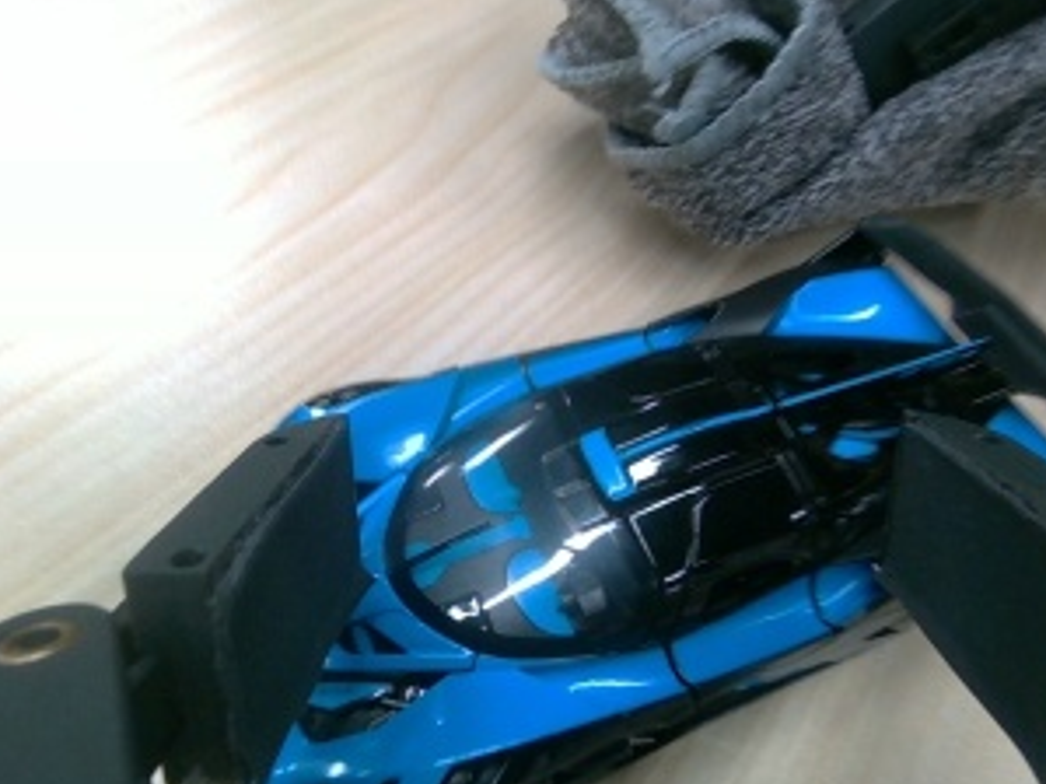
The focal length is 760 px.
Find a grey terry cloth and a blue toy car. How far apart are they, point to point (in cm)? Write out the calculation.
Grey terry cloth: at (753, 141), depth ~ 14.9 cm
Blue toy car: at (624, 484), depth ~ 10.9 cm
Gap in the image plane ~ 7.0 cm
Depth gap = 14.9 - 10.9 = 4.0 cm
Distance = sqrt(gap in the image plane**2 + depth gap**2) = sqrt(7.0**2 + 4.0**2) = 8.1 cm
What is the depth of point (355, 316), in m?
0.161
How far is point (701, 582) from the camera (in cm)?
10.5
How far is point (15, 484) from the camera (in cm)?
13.1
